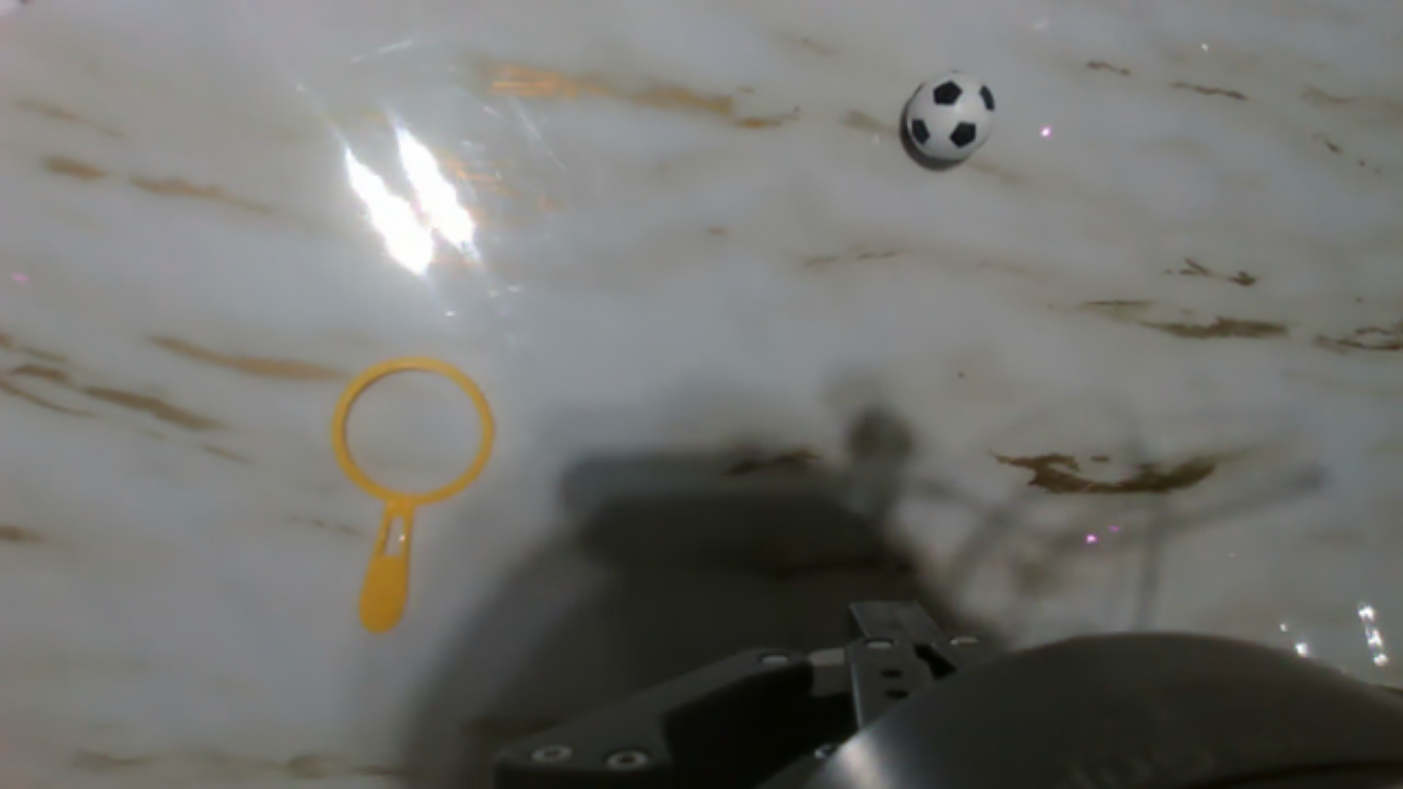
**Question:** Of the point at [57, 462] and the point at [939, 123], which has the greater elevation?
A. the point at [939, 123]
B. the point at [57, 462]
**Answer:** A. the point at [939, 123]

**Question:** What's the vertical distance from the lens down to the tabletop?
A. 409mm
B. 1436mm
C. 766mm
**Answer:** A. 409mm

